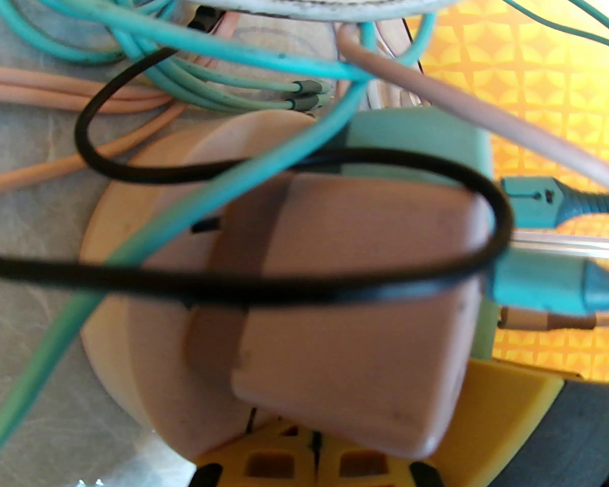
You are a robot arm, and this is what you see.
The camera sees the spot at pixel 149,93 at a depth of 8 cm.
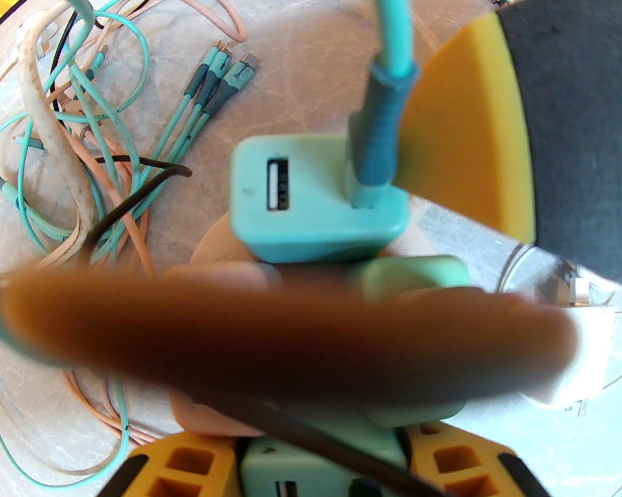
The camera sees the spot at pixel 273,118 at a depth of 15 cm.
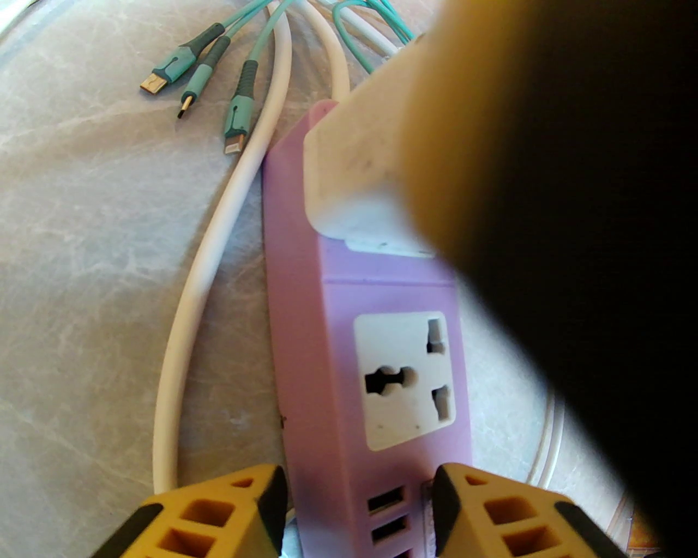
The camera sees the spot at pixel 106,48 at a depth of 9 cm.
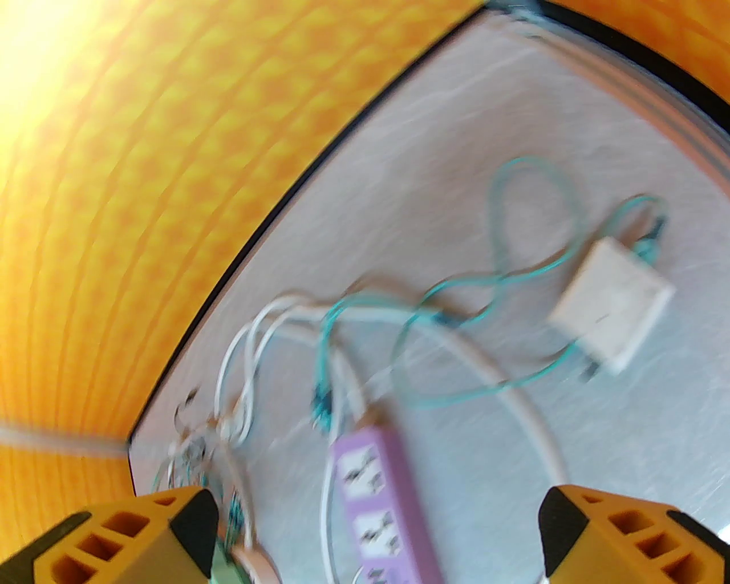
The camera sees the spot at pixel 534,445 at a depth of 22 cm.
